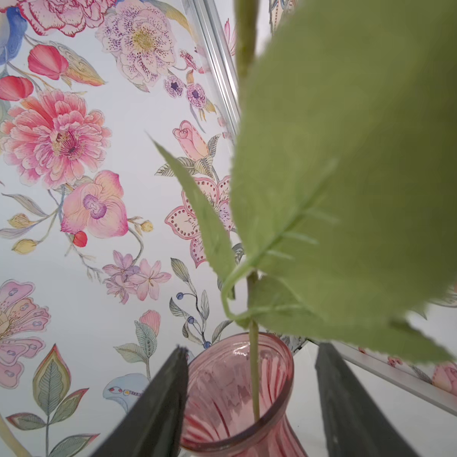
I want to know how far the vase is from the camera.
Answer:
The depth of the vase is 6 inches.
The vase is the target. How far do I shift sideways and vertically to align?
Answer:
For the TCP to aim directly at the vase, the required in-plane correction is 1 inch left and 3 inches down.
